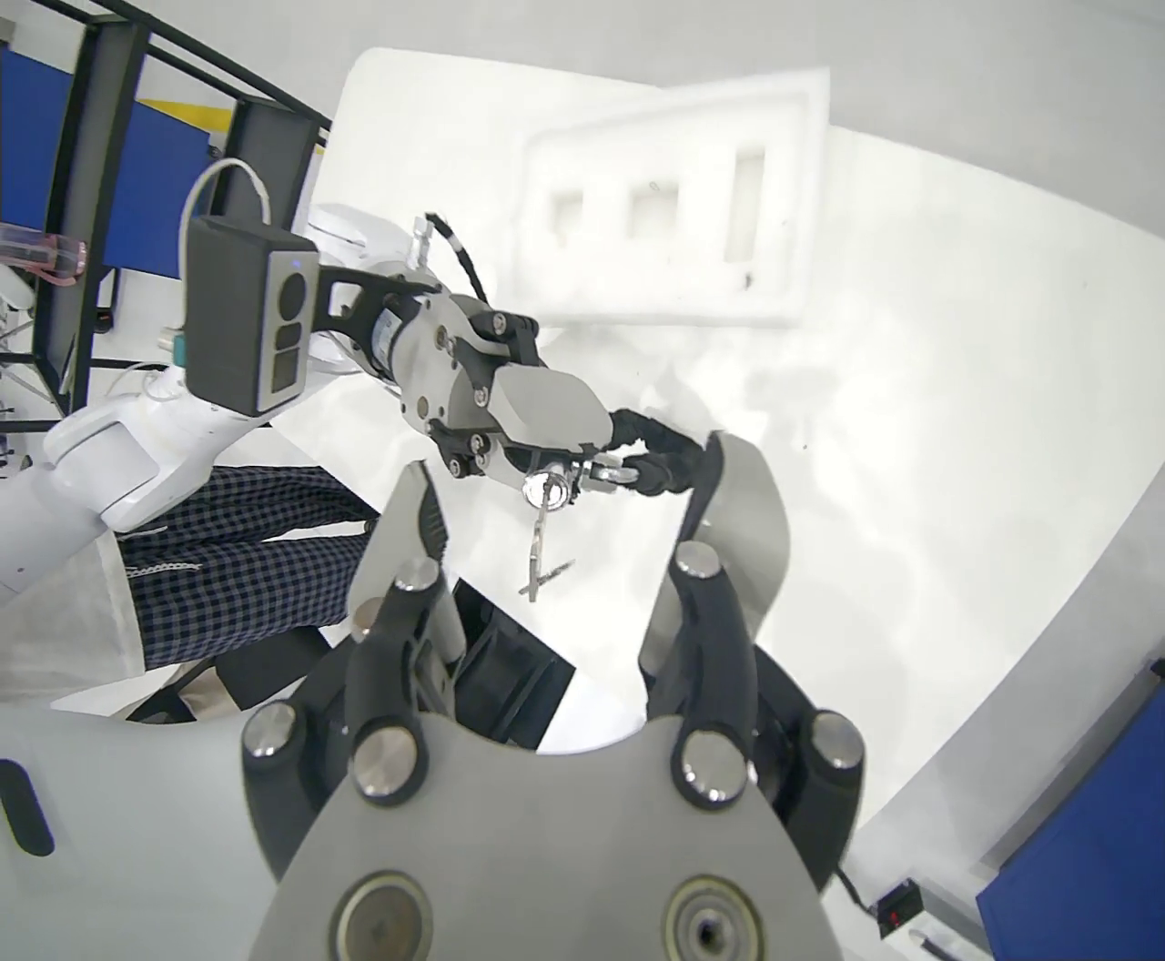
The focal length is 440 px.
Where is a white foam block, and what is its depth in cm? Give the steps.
Pixel: (669, 205)
Edge pixels: (663, 321), (664, 91)
Size in the image = sqrt((664 - 663)^2 + (321 - 91)^2) = 230 px
Actual size ≈ 21.9 cm
Distance = focal length * actual size / size in the image = 440 * 21.9 / 230 = 41.9 cm
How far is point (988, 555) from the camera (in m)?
0.336
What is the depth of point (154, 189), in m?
1.365
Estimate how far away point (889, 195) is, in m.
0.349
